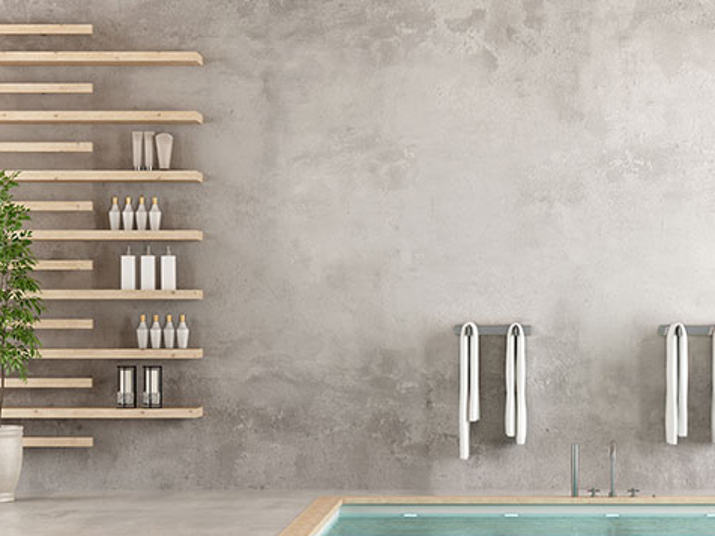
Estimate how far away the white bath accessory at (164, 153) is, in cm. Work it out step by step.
Edge pixels: (164, 132), (164, 170)
True size ≈ 19.3 cm
Size in pixels = 170 − 132 = 38 px
Focal length ≈ 1160 px
Depth = focal length × true size / size in pixels = 1160 × 19.3 / 38 = 589.2 cm
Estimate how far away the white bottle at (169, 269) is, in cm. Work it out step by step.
Edge pixels: (168, 252), (168, 291)
True size ≈ 20.0 cm
Size in pixels = 291 − 252 = 39 px
Depth = focal length × true size / size in pixels = 1160 × 20.0 / 39 = 594.9 cm
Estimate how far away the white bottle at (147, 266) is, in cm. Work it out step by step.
Edge pixels: (147, 248), (147, 291)
True size ≈ 22.0 cm
Size in pixels = 291 − 248 = 43 px
Depth = focal length × true size / size in pixels = 1160 × 22.0 / 43 = 593.5 cm
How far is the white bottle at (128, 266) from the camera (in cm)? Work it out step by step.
Edge pixels: (127, 248), (127, 290)
True size ≈ 21.9 cm
Size in pixels = 290 − 248 = 42 px
Depth = focal length × true size / size in pixels = 1160 × 21.9 / 42 = 604.9 cm
